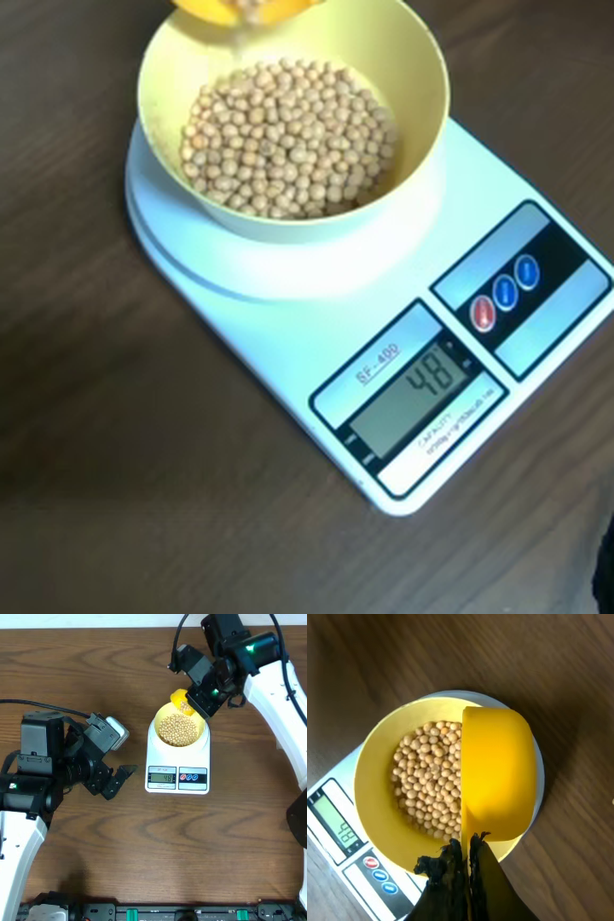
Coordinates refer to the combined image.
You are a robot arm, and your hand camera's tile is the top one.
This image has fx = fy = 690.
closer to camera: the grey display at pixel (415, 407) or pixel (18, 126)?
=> the grey display at pixel (415, 407)
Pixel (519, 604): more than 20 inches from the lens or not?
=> nope
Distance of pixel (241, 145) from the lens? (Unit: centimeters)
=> 28.9 centimeters
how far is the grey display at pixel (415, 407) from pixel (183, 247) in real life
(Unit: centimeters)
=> 11.6 centimeters
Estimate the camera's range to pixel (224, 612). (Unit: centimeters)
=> 27.0 centimeters
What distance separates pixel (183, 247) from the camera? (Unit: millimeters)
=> 286 millimeters
